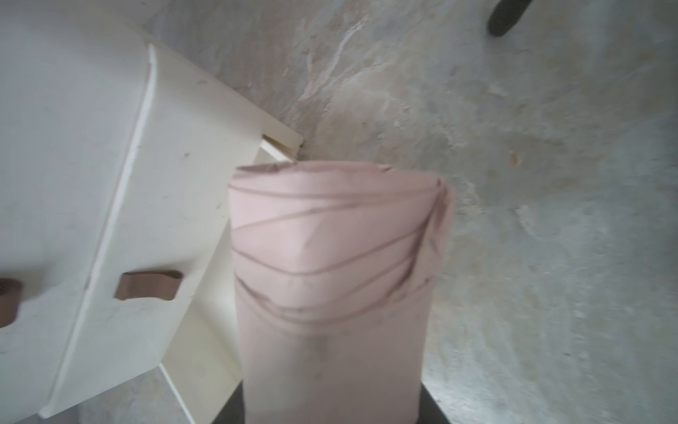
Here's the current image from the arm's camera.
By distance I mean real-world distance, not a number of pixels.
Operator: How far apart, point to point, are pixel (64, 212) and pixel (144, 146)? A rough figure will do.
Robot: roughly 5 cm
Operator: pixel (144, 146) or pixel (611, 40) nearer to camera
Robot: pixel (144, 146)
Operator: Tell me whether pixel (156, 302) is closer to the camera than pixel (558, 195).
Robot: no
